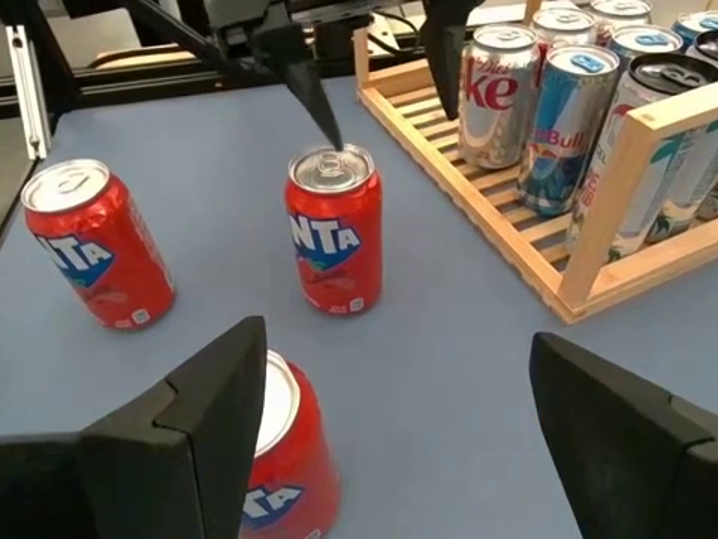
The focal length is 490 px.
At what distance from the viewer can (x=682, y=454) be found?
70 millimetres

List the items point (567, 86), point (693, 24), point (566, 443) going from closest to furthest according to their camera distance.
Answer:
point (566, 443) → point (567, 86) → point (693, 24)

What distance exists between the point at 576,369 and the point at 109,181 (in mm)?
311

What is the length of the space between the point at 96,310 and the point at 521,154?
1.307ft

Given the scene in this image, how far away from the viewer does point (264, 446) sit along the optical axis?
0.190 metres

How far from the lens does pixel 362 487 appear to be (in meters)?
0.291

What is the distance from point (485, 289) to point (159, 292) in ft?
0.829

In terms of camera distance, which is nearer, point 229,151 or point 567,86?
point 567,86

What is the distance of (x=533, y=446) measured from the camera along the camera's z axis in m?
0.302

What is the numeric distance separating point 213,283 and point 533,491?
282 millimetres

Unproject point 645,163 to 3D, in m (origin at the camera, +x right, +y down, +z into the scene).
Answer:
(0.155, -0.057, 0.261)

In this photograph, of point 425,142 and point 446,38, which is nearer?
point 446,38

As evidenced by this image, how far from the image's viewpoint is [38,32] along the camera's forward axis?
0.564m

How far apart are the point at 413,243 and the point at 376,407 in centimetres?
16.0

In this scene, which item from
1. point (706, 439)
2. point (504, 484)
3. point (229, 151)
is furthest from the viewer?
point (229, 151)

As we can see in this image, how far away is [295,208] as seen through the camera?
1.014 ft

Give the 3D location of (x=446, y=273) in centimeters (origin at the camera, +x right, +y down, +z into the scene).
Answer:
(7.2, 0.3, 40.5)

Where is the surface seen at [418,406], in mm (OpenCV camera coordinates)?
(39, 91, 325)

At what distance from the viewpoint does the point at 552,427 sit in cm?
9.9

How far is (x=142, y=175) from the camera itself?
0.520 meters

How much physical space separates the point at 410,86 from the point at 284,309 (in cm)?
35.9

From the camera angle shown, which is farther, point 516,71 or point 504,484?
point 516,71

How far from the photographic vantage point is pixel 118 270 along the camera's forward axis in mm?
335
